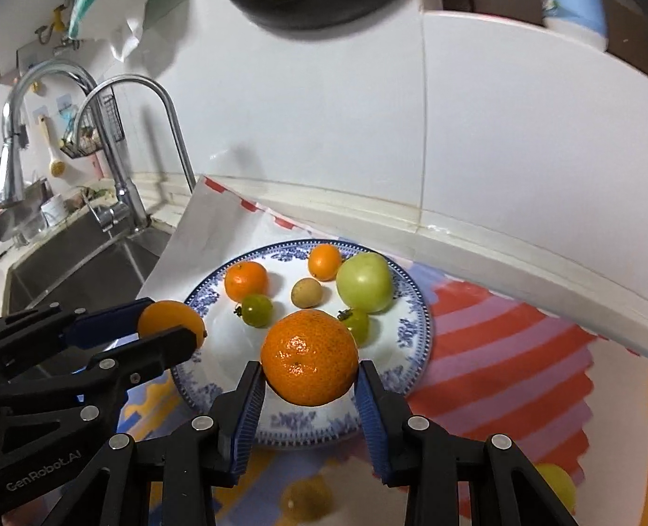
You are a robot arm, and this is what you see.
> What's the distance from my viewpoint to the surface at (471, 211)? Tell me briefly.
Estimated at 23.2 cm.
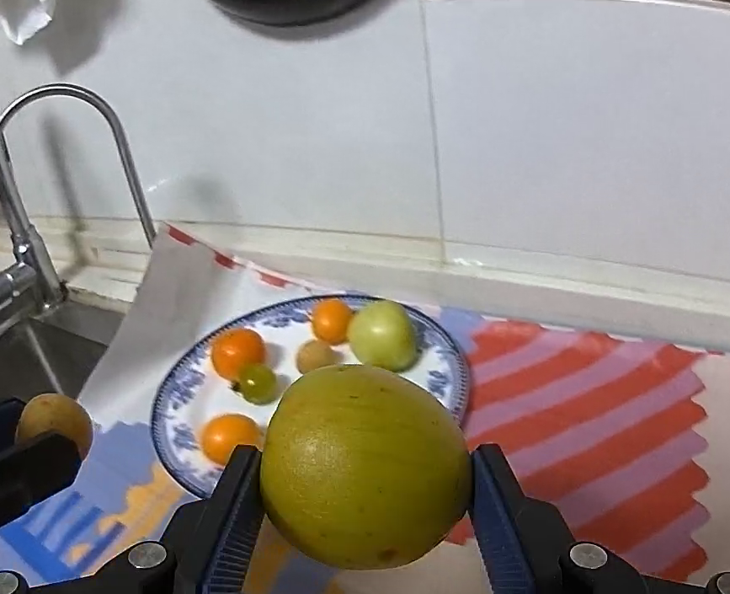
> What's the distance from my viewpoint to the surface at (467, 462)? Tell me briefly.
Estimated at 11.0 cm.
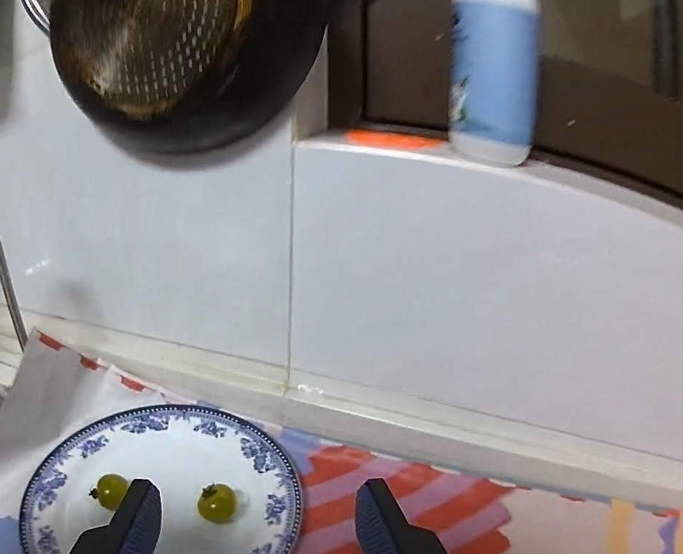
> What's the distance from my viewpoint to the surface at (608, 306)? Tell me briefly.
Estimated at 27.9 cm.
